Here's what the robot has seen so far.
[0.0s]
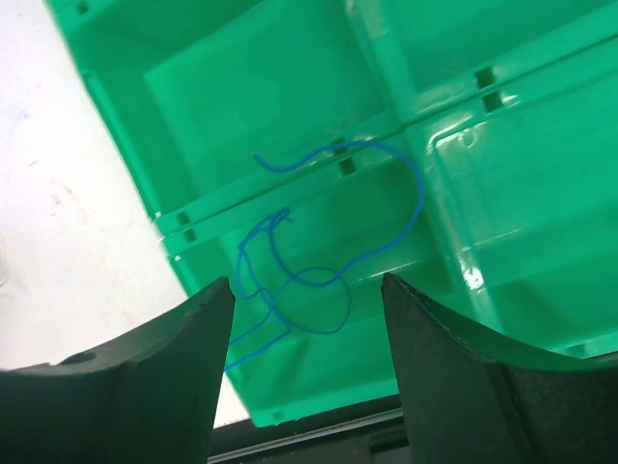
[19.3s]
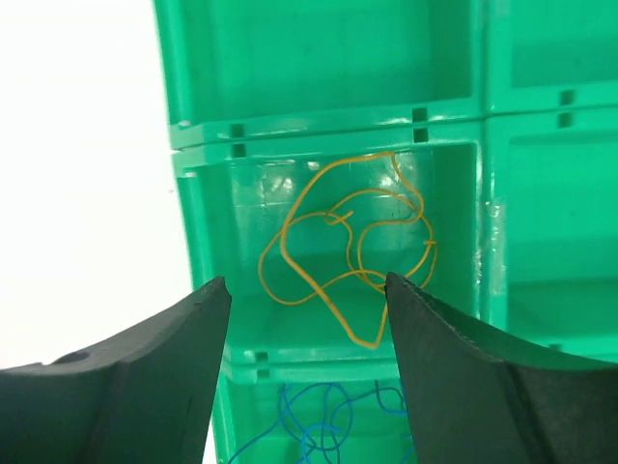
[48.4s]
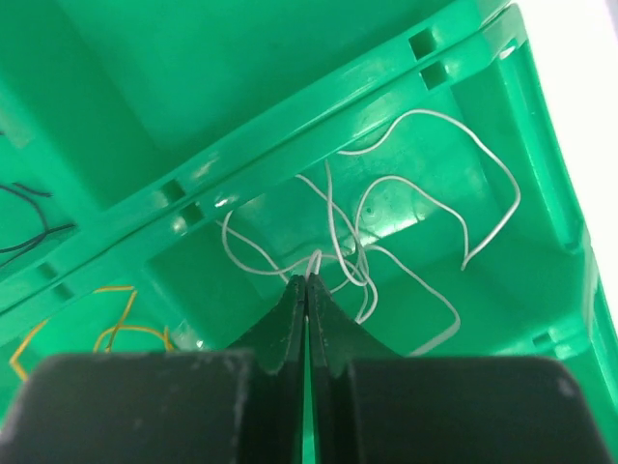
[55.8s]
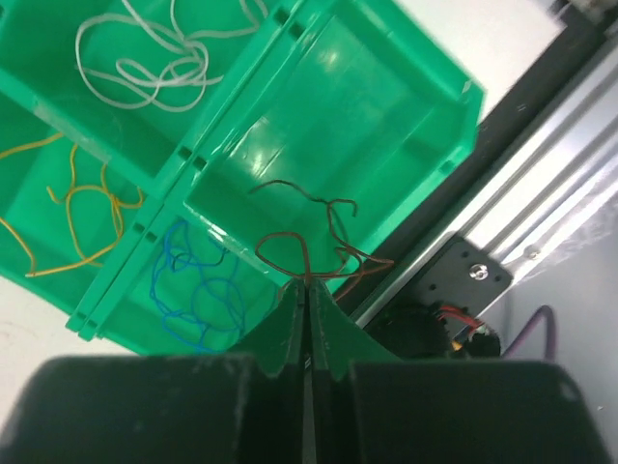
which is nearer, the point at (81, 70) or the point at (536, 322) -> the point at (81, 70)
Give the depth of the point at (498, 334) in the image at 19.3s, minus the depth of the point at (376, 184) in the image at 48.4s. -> -117mm
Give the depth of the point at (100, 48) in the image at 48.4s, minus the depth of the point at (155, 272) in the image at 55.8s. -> -160mm
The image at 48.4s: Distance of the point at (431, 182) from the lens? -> 202mm
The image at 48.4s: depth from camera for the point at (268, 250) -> 214mm
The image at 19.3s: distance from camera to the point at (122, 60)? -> 260mm
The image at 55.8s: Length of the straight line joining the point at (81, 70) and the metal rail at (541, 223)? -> 367mm
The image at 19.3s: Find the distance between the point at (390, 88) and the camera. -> 248mm
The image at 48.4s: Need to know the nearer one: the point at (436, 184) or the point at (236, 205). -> the point at (236, 205)
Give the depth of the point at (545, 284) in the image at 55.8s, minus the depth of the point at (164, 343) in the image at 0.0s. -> 256mm
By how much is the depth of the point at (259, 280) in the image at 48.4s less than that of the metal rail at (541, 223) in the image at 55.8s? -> 96mm
